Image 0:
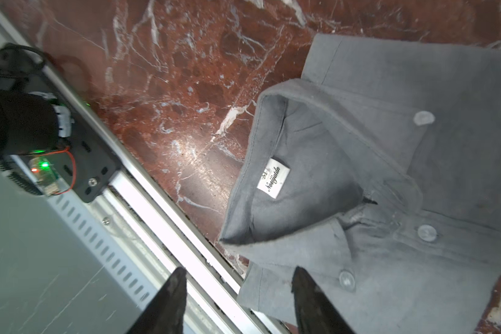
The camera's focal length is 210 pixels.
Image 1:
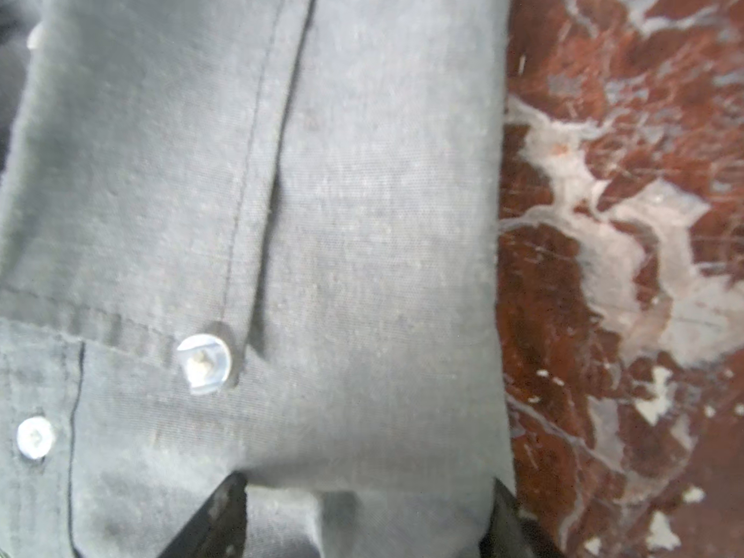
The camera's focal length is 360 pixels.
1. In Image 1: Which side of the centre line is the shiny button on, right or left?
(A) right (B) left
B
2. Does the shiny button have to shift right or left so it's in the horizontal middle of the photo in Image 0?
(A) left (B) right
A
